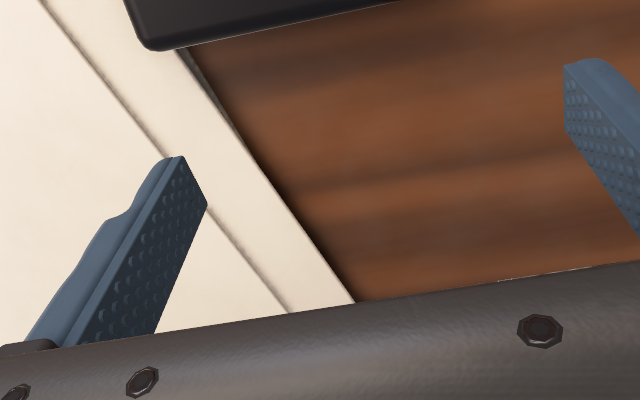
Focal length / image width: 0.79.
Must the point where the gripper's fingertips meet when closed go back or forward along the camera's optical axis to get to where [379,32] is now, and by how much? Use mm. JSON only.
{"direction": "forward", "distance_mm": 84}

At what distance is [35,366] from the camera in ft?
0.25

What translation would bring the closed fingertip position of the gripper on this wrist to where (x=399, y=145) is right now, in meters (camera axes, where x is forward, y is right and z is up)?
(0.113, 0.028, 0.011)

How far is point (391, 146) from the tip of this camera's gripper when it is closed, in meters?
0.12

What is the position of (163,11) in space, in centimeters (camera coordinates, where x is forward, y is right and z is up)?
(19.3, -6.0, 7.2)

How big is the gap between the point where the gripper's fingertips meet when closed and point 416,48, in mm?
107

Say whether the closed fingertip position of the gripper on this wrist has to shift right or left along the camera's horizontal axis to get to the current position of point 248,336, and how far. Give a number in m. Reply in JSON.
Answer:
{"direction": "left", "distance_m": 0.023}

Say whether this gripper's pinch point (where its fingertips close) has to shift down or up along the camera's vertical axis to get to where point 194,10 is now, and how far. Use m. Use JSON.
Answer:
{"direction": "up", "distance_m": 0.055}

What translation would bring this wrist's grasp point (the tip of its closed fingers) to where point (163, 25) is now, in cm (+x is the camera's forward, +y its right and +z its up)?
(4.5, -7.4, 5.0)

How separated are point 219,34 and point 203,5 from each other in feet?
0.04

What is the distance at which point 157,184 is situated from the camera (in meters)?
0.14

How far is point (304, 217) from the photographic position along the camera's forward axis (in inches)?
11.50

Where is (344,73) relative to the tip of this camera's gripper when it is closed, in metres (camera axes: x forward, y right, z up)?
(0.095, -0.001, 0.044)

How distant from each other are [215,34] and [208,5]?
0.01 metres

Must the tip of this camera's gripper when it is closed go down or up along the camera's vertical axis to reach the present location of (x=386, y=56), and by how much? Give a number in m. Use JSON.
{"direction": "up", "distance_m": 0.051}

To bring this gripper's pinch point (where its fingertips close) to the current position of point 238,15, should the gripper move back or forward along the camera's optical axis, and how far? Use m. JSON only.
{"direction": "forward", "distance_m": 0.041}

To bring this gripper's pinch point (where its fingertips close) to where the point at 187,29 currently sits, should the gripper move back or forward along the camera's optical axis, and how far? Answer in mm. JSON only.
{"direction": "forward", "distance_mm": 45}

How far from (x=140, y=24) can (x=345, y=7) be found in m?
0.08

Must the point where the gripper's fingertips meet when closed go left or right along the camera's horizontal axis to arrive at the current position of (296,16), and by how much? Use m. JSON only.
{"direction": "left", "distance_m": 0.022}

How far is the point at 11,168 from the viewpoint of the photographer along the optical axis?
275 millimetres
